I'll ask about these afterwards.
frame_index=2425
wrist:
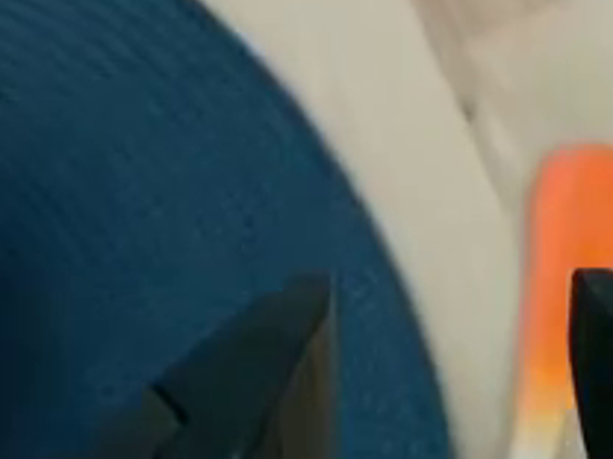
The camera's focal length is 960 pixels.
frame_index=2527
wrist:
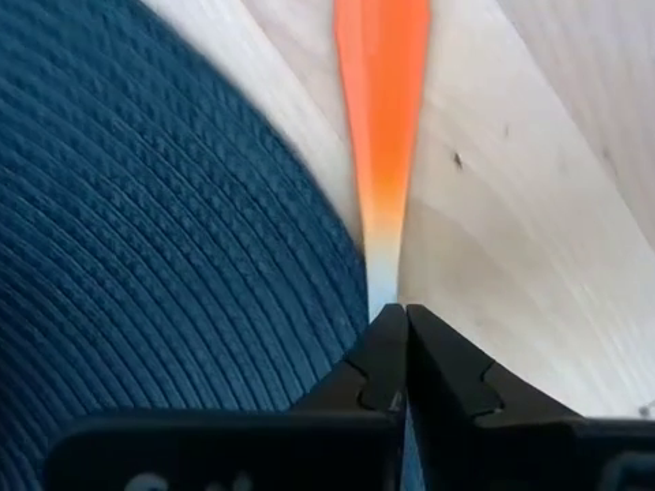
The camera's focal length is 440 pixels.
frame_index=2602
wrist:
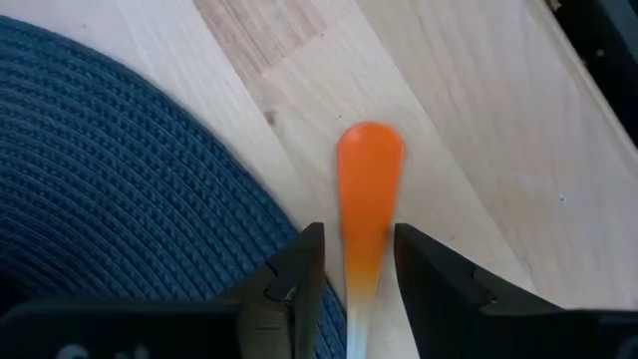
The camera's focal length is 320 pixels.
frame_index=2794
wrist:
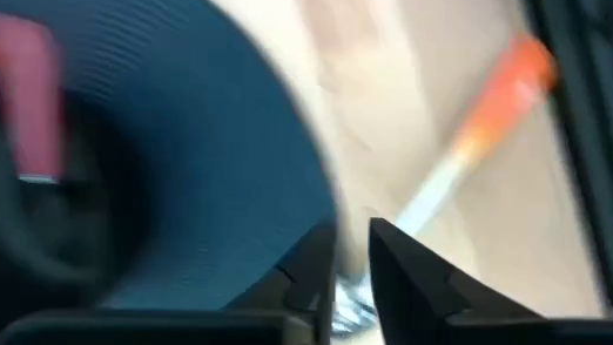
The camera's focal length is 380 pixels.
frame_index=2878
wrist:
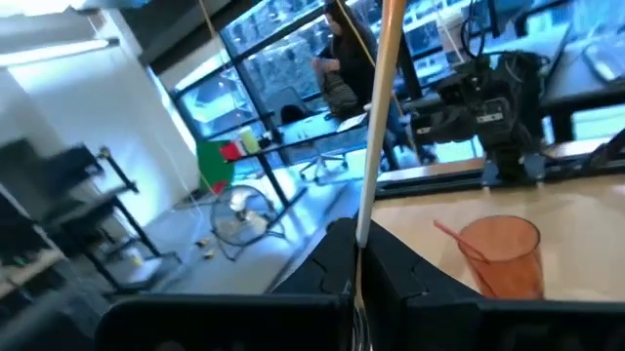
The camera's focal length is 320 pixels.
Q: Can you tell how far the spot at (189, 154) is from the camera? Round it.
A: Approx. 487 centimeters
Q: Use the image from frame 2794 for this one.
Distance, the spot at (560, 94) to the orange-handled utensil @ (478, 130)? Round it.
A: Approx. 4 centimeters
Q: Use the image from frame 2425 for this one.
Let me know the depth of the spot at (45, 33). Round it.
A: Approx. 25 centimeters
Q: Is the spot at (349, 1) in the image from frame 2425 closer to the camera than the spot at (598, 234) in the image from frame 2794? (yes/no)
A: No
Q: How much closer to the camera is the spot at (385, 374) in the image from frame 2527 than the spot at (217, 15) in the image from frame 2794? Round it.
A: 15 centimeters
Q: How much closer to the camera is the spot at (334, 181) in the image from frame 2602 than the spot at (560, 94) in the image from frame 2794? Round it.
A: 6 centimeters
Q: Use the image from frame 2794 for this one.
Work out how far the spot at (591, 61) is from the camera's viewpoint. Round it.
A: Approx. 17 centimeters
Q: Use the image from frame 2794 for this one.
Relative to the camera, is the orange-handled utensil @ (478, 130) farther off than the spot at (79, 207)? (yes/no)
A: No
